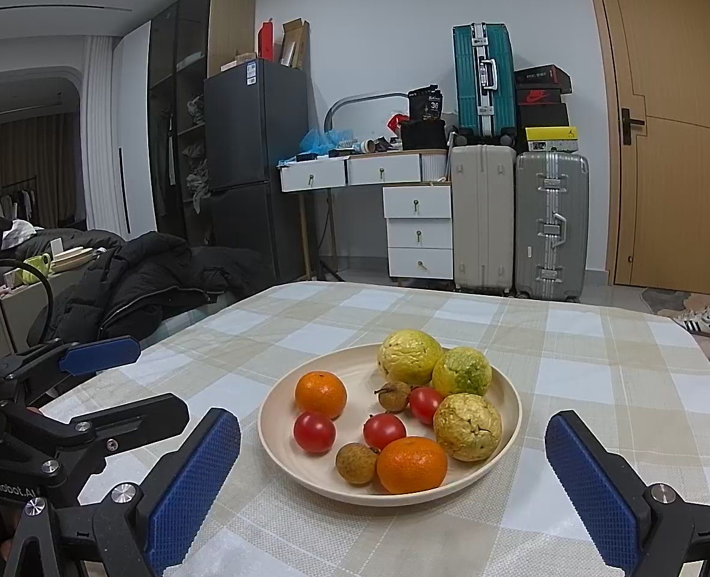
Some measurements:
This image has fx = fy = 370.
Prompt: From the camera, how far is pixel (245, 132)?
Response: 214 cm

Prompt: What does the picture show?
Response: A plate of fruit on a checkered tablecloth between robot gripper fingers, in a room with suitcases and furniture behind.

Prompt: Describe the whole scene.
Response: A round plate of mixed fruit and small red tomatoes sits on a checkered tablecloth, with blue-padded gripper fingers on both sides. Behind the table are a dark fridge, a white desk with drawers, stacked suitcases and boxes, and a wooden door. A black puffy jacket lies on the left.

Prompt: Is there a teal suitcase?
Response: Yes, there is one.

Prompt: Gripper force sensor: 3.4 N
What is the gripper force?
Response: The gripper force reads 3.4 N.

